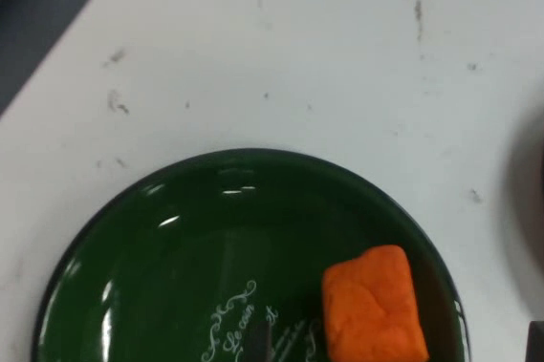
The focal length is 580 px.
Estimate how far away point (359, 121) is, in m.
0.388
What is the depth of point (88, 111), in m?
0.375
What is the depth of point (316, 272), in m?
0.342
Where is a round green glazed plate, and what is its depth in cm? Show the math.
Position in the image: (220, 244)
Edges: (40, 315), (450, 278)
Span in pixels = sqrt((450 - 40)**2 + (315 - 278)**2) = 412 px
Real span ~ 22.1 cm
Distance = focal length * real span / span in pixels = 580 * 22.1 / 412 = 31.1 cm
